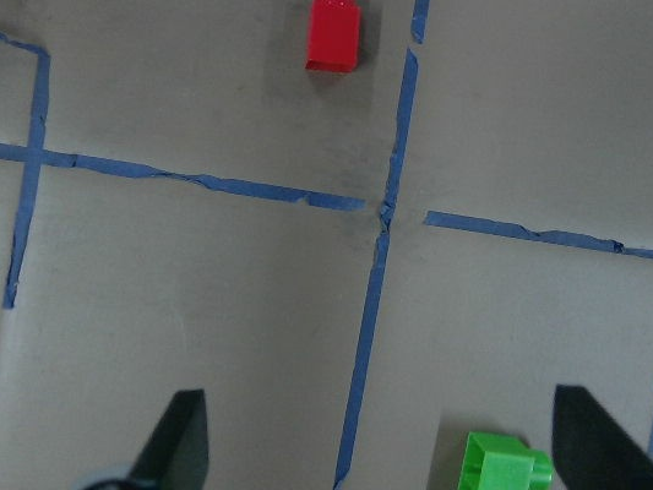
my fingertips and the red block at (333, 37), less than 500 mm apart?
Yes
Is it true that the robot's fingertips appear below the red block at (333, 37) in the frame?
Yes
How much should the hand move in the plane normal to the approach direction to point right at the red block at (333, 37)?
13 mm left / 135 mm up
